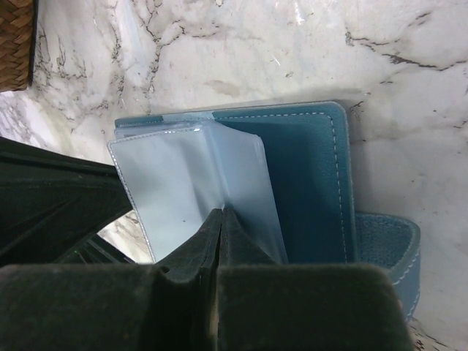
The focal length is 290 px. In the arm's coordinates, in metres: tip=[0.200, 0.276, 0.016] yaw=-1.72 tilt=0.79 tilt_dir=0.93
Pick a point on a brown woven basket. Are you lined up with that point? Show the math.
Brown woven basket: pixel (17, 12)
Spot straight below the gripper: (231, 210)
Gap right in the image ≈ -0.180 m
Gap up in the image ≈ 0.092 m
Image right, in the arm's axes = (cos(yaw), sin(yaw)) = (cos(-1.72), sin(-1.72)) = (-0.149, -0.989)
Image up, in the arm's axes = (-sin(yaw), cos(yaw)) = (0.989, -0.149)
Move = gap right × image right + gap up × image up = -0.180 × (-0.149, -0.989) + 0.092 × (0.989, -0.149) = (0.118, 0.164) m
Goal = tip + move = (0.200, 0.276) + (0.118, 0.164) = (0.318, 0.440) m
Length of the move = √(0.118² + 0.164²) = 0.202 m
Lined up (within 0.02 m)? 0.202 ≥ 0.02, so no
